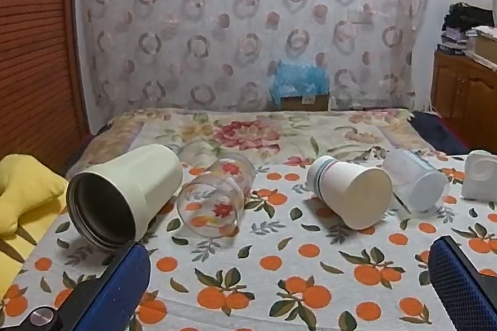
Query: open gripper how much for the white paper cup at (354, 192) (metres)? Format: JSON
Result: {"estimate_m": 0.058}
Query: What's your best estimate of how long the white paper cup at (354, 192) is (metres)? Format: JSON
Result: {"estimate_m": 0.097}
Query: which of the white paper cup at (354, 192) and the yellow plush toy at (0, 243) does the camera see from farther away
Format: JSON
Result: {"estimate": "yellow plush toy"}
